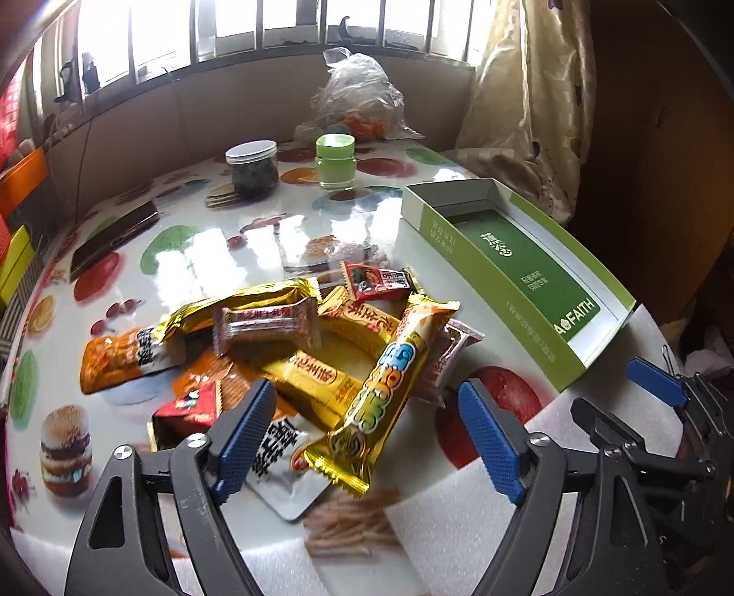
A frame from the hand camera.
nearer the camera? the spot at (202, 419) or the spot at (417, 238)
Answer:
the spot at (202, 419)
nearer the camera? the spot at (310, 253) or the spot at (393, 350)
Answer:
the spot at (393, 350)
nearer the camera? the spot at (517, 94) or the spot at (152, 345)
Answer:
the spot at (152, 345)
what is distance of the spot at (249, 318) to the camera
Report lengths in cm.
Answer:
17.1 centimeters
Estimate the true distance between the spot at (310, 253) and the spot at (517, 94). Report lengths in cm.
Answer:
76.6 centimeters
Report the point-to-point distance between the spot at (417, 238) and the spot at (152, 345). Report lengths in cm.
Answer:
26.1 centimeters
